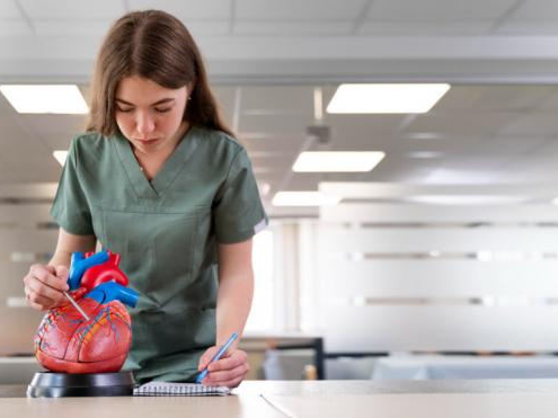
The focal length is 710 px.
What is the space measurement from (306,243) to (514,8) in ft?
21.3

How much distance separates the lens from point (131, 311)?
3.82 ft

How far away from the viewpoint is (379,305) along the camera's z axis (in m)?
4.22

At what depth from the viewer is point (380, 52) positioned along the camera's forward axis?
146 inches

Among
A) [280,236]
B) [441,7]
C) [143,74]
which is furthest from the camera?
[280,236]

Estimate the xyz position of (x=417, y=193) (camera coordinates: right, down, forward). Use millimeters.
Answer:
(872, -99, 4409)

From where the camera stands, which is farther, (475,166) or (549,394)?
(475,166)

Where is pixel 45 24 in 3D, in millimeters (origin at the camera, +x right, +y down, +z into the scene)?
(-1142, -906, 3523)

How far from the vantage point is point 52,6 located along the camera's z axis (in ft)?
10.9

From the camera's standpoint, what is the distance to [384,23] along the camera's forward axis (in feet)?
11.6

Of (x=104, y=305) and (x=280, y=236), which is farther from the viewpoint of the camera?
(x=280, y=236)

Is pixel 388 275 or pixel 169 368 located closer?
pixel 169 368

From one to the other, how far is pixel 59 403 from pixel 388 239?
3.68 meters

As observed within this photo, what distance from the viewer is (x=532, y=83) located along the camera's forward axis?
12.4ft

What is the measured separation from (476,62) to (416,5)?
596mm

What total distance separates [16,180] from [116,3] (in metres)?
1.65

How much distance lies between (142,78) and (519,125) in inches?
152

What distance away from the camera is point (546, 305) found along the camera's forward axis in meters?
4.18

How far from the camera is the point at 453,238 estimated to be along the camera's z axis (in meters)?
4.26

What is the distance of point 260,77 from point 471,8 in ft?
3.70

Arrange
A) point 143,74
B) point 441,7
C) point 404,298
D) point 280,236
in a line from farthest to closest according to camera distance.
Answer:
1. point 280,236
2. point 404,298
3. point 441,7
4. point 143,74

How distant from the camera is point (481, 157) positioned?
4780 mm

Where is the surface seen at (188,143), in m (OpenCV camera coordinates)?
(-0.15, -0.11, 1.18)
